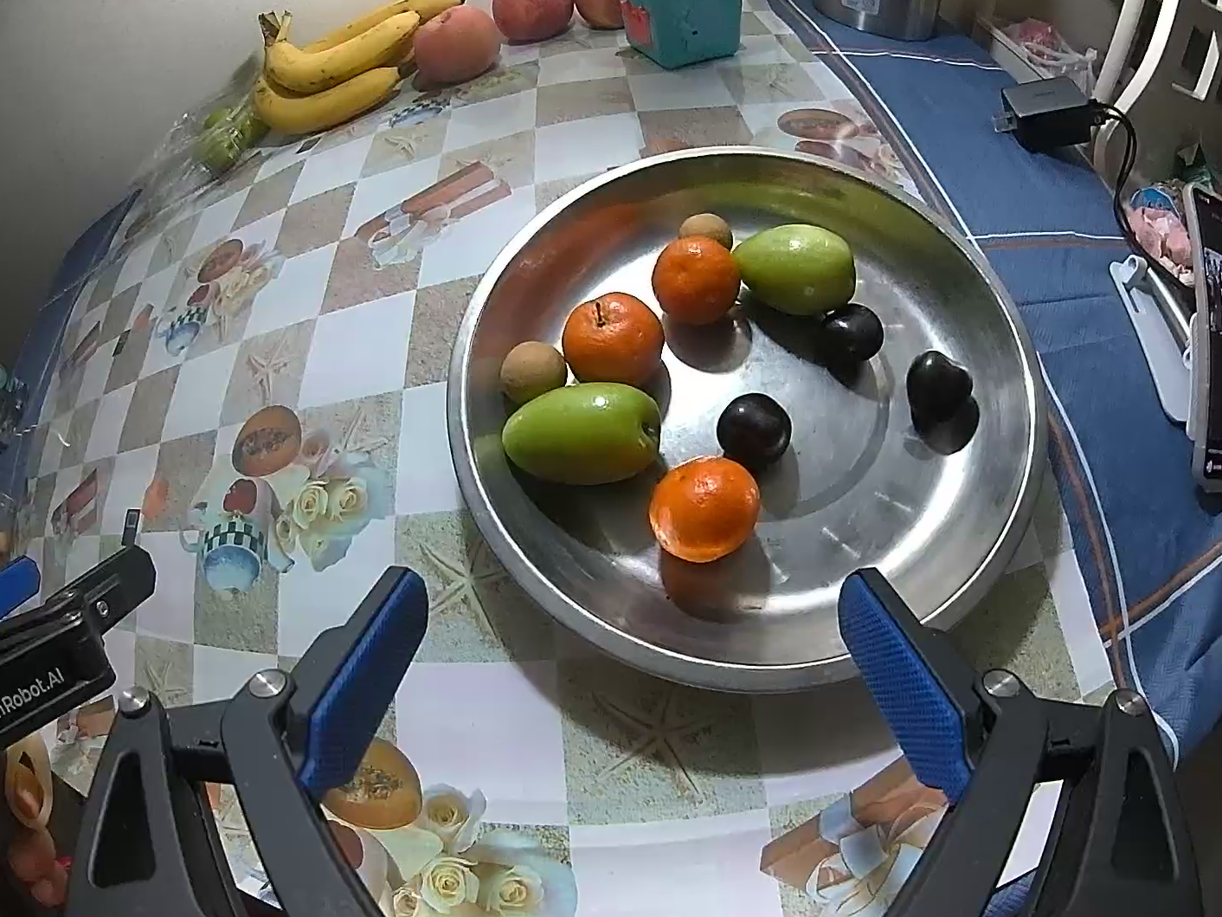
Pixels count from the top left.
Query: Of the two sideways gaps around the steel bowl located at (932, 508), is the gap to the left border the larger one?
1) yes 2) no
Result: 1)
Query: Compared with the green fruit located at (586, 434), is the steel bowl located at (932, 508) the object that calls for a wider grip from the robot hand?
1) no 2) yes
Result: 2)
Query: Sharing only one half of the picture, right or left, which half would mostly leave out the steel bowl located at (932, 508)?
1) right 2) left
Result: 2)
